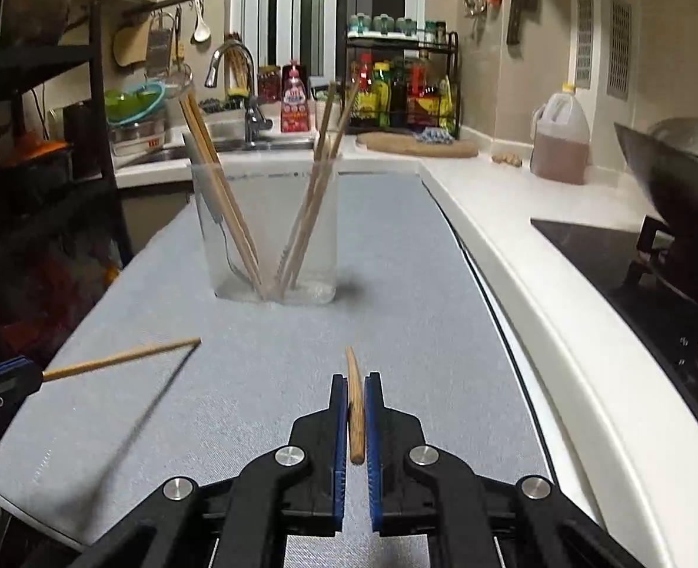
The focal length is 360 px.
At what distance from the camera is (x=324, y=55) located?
123.3 cm

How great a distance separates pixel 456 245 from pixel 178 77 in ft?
4.30

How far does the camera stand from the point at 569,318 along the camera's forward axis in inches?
10.63

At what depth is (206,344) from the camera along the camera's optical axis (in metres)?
0.32

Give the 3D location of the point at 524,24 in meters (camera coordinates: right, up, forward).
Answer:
(0.456, 0.693, 0.687)

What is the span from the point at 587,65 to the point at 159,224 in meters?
1.23

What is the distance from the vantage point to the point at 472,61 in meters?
0.95

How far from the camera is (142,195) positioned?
0.84 m

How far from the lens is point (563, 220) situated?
1.615ft

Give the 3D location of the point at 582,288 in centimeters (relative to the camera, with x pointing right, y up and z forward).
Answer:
(23.9, -0.2, 31.5)

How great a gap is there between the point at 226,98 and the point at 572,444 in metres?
1.27

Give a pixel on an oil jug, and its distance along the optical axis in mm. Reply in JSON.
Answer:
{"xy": [561, 140], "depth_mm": 686}

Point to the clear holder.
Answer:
(276, 273)

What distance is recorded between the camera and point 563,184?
72.2 centimetres

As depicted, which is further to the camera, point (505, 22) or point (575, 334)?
point (505, 22)

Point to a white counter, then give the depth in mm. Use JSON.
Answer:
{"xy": [561, 290], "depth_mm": 309}

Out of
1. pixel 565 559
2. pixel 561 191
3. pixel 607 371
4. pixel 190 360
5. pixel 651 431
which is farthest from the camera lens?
pixel 561 191

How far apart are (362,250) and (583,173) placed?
663 millimetres

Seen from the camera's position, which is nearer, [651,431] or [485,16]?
[651,431]

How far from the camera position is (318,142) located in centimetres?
29.9
